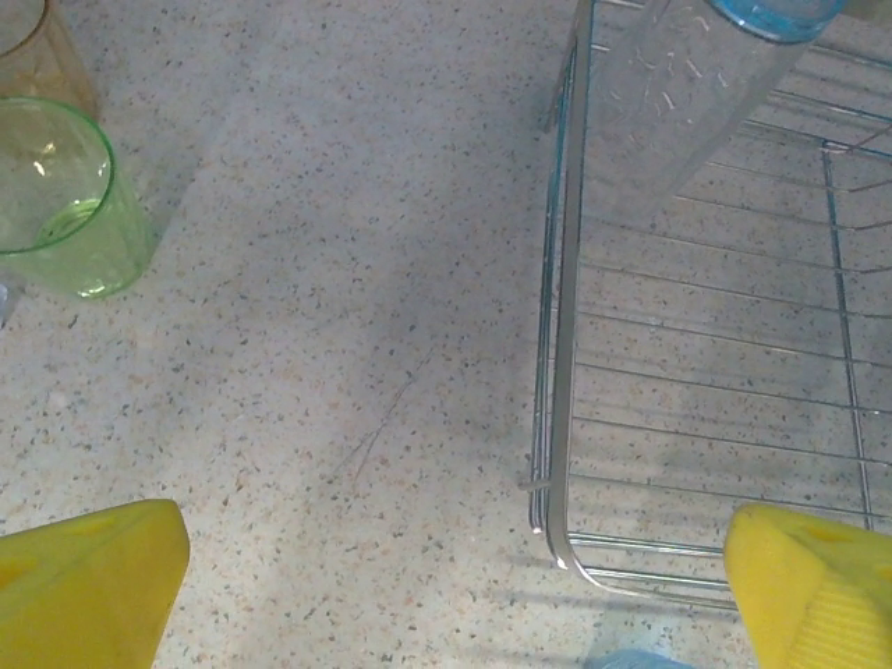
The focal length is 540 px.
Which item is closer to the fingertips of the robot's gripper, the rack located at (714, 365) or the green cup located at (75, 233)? green cup
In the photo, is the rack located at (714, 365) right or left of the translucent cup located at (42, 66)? right
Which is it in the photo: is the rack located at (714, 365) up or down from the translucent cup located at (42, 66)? down
